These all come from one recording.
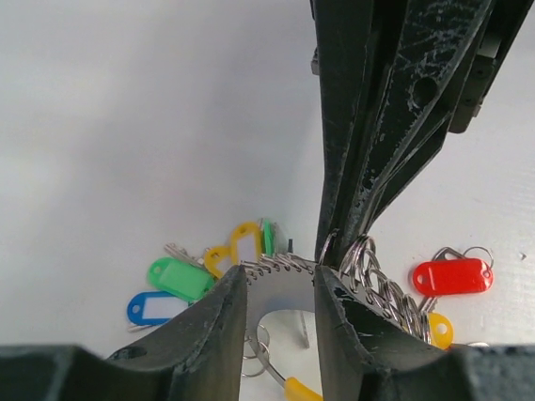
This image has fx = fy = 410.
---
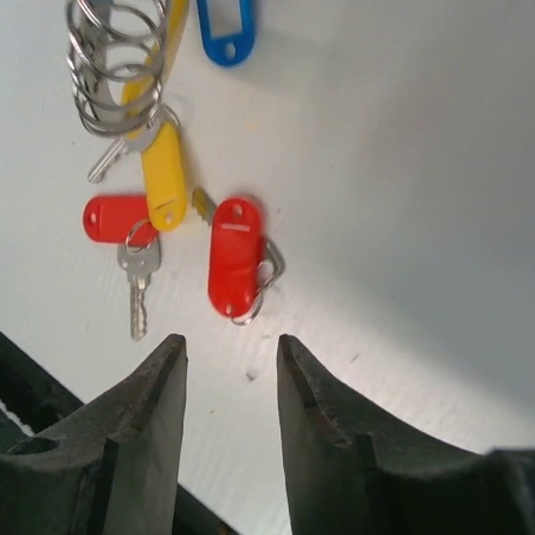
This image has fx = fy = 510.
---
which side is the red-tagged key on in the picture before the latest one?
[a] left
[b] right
b
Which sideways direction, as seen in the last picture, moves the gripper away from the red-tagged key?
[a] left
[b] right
b
